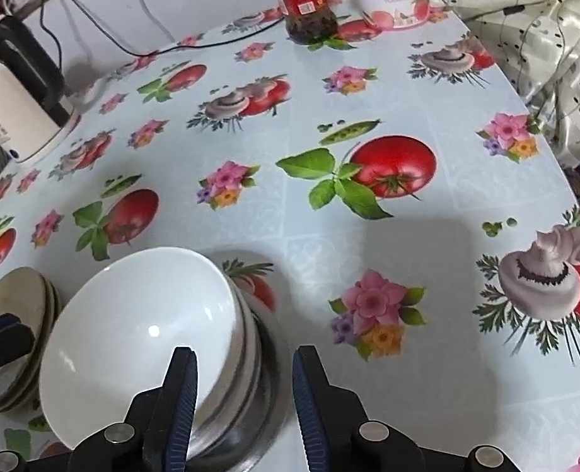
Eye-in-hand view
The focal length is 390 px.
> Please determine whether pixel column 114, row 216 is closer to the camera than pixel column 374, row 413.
No
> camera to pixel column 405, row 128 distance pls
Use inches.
12.2 inches
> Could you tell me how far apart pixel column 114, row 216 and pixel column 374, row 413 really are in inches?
12.0 inches
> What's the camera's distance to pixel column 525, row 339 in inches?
7.3 inches
